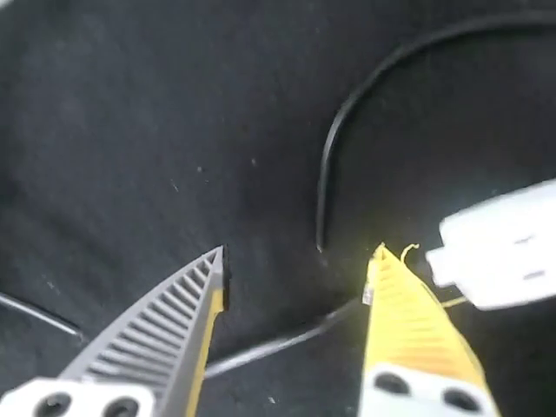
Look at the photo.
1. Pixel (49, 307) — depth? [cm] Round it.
15
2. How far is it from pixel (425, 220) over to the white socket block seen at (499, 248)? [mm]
24
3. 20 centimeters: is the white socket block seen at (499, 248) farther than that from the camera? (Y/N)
N
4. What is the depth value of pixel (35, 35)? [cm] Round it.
14
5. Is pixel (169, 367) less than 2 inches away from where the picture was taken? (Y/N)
N
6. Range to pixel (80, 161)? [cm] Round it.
14
